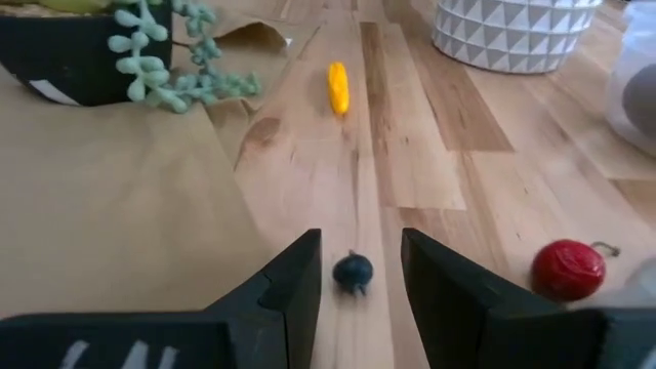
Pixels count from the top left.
Question: please estimate depth for the tiny dark berry @ (x=354, y=268)
[a] 20 cm [b] 12 cm [c] 5 cm [d] 8 cm
Answer: [b]

